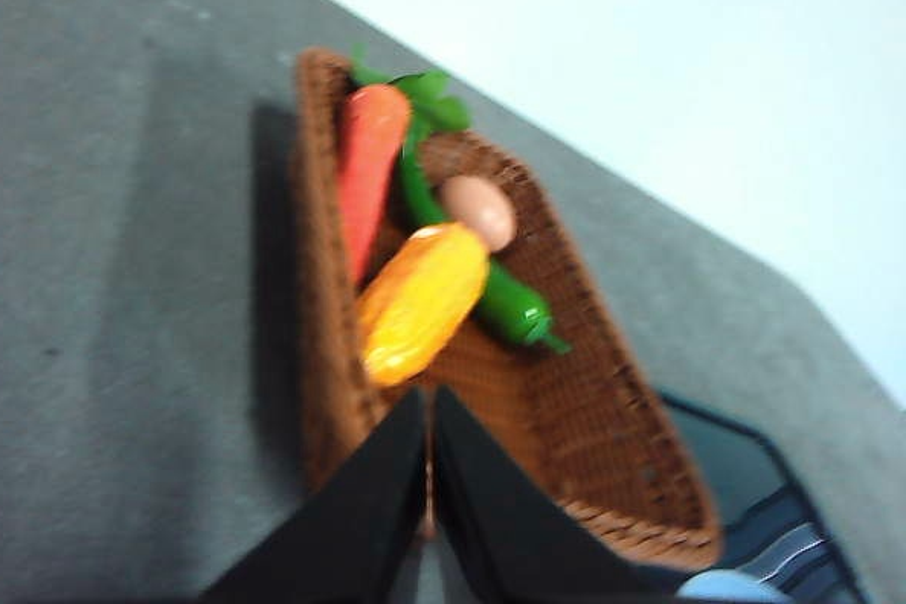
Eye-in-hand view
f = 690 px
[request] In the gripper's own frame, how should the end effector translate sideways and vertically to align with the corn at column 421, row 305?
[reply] It's 0.2 in left and 2.3 in down.
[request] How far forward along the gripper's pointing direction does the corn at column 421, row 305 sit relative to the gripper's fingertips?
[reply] 6.4 in or so.
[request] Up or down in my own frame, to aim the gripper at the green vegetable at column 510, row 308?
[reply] It's down.
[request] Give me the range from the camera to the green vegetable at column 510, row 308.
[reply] Looks like 15.1 in.
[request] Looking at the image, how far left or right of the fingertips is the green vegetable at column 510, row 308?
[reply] It comes to 1.7 in right.
